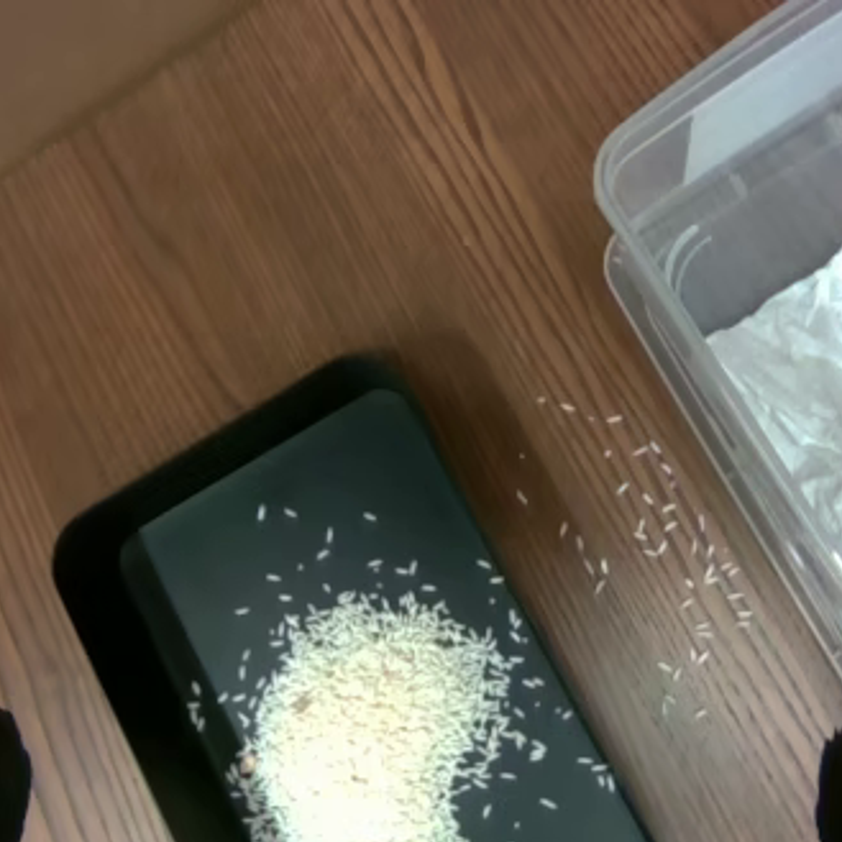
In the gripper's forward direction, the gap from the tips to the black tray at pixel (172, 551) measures 27.7 centimeters.
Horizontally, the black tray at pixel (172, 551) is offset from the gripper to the left.
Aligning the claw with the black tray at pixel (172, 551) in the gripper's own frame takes 12.6 centimeters to the left and 14.7 centimeters down.
